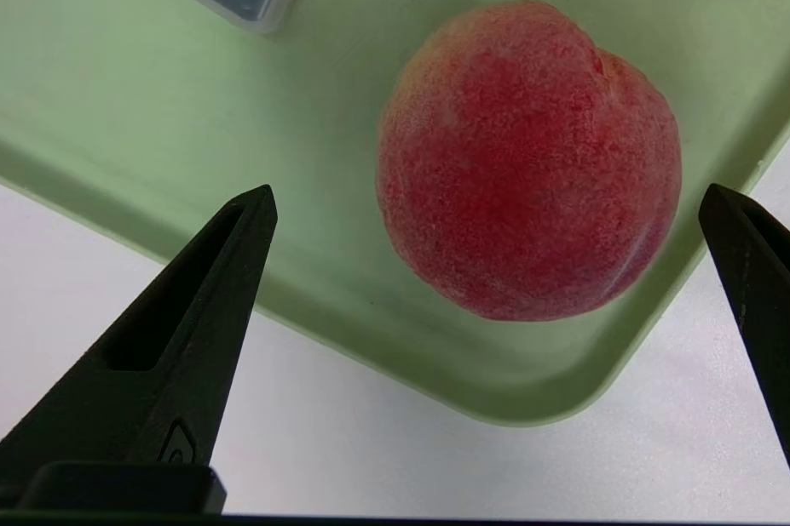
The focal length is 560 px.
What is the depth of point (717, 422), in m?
0.18
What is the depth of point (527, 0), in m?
0.15
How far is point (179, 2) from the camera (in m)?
0.16
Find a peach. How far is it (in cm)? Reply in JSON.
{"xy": [530, 145], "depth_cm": 9.9}
